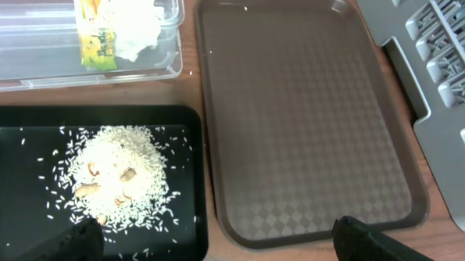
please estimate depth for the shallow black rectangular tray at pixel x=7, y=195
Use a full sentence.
Looking through the camera, the shallow black rectangular tray at pixel x=7, y=195 is about 28.6 cm away.
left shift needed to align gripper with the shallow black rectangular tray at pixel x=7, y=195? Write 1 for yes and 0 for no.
1
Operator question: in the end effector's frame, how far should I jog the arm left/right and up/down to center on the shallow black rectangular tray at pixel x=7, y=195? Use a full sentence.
The alignment correction needed for the shallow black rectangular tray at pixel x=7, y=195 in the end effector's frame is 23.8 cm to the left and 11.0 cm down.
